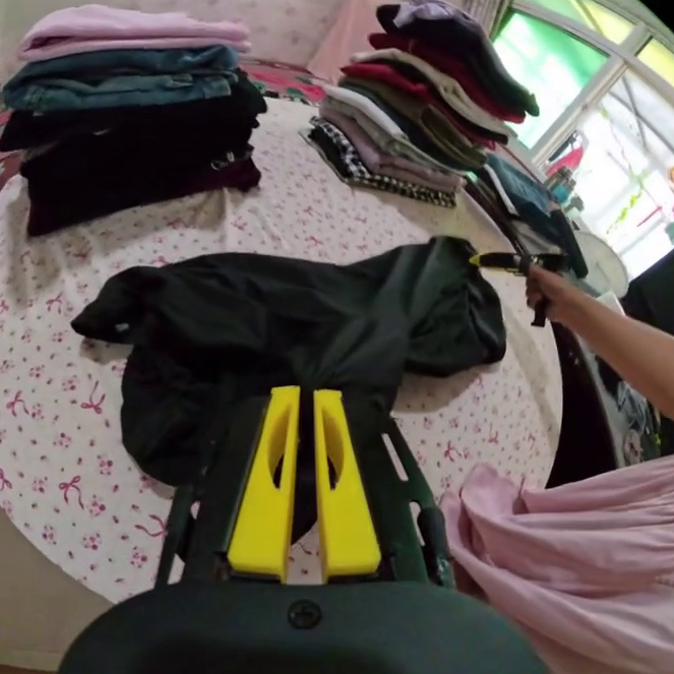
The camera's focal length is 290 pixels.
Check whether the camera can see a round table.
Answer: Yes.
